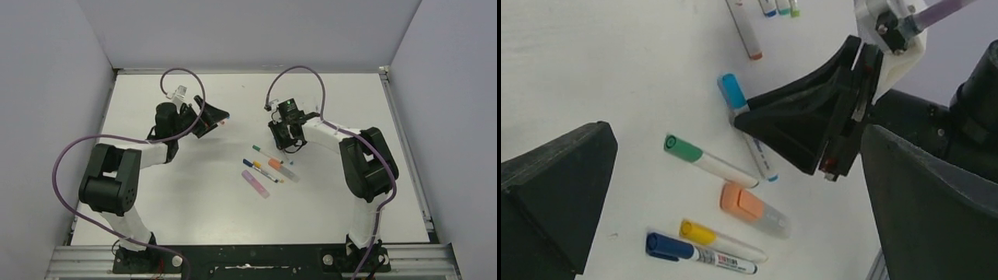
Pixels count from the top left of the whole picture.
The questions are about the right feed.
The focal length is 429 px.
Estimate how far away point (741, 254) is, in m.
0.364
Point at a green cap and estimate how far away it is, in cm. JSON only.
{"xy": [681, 147], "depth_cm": 30.5}
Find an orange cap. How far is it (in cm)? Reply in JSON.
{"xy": [743, 201], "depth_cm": 35.7}
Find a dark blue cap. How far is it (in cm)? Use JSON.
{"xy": [668, 246], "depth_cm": 28.3}
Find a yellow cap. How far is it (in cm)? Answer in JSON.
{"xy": [699, 233], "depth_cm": 31.3}
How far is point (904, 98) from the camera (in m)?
0.310
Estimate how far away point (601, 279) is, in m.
0.245
